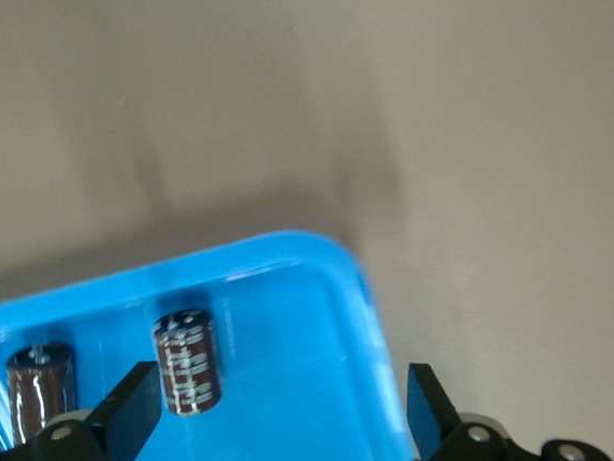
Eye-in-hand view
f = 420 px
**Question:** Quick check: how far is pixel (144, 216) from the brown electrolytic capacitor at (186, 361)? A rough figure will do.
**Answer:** 8 centimetres

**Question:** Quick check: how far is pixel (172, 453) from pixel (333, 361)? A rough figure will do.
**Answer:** 11 centimetres

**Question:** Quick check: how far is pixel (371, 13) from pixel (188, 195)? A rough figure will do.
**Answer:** 13 centimetres

